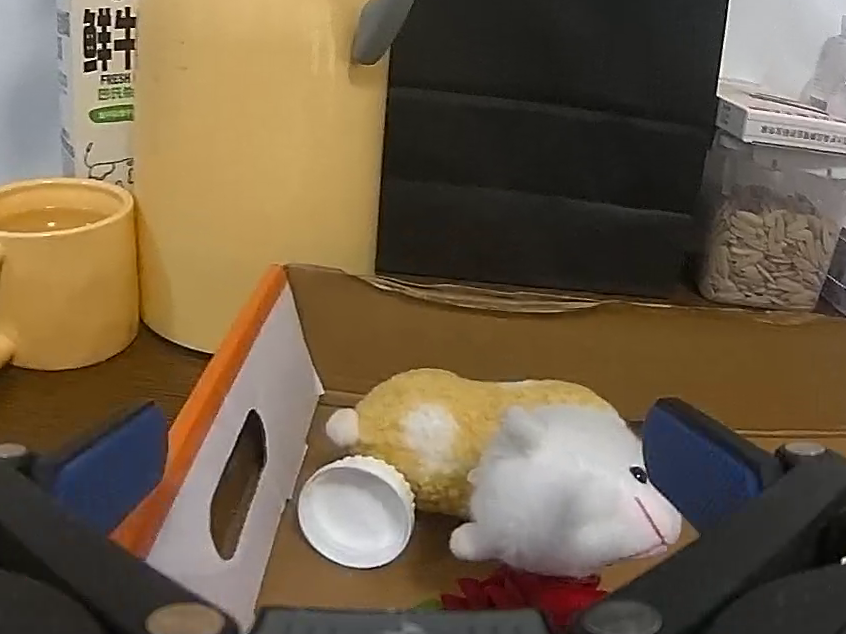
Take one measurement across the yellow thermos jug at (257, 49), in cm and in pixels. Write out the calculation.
Physical span ≈ 12.7 cm
Edge pixels: (139, 28), (386, 72)
Apparent span = √((386 − 139)² + (72 − 28)²) = 251 px
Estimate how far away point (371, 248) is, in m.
0.418
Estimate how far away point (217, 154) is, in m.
0.353
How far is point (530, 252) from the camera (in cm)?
51.2
